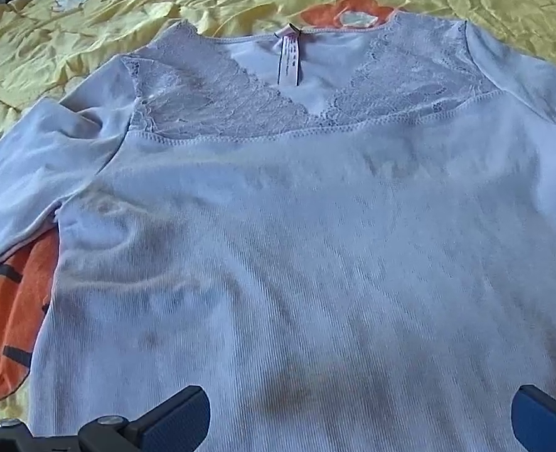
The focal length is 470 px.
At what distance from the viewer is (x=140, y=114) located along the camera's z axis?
293 mm

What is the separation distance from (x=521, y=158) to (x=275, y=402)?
18.4 centimetres

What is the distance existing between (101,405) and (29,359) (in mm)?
53

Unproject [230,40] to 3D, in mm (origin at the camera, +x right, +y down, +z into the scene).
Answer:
(-42, -149, 358)

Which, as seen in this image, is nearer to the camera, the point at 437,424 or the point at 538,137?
the point at 437,424

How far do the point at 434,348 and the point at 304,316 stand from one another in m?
0.054

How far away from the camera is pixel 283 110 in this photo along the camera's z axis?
28.4 cm

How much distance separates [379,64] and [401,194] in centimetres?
13.1

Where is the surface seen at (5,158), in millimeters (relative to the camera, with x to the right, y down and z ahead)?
(-195, -52, 290)

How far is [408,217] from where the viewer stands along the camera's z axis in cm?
21.7

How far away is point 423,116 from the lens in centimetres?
26.8

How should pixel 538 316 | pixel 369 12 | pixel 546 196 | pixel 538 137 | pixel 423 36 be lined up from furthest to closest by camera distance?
pixel 369 12, pixel 423 36, pixel 538 137, pixel 546 196, pixel 538 316

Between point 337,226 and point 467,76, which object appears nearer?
point 337,226

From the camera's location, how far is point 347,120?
267mm

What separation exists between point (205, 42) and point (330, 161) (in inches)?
6.74

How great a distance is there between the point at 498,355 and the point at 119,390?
15.4 centimetres

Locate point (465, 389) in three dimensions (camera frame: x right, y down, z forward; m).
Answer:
(0.069, 0.060, 0.157)

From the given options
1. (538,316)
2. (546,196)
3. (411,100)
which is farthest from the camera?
(411,100)

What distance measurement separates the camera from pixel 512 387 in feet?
0.506

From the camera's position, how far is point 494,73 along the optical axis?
0.959ft

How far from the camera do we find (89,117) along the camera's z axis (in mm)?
306

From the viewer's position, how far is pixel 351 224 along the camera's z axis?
21.9cm

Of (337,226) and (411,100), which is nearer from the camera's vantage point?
(337,226)
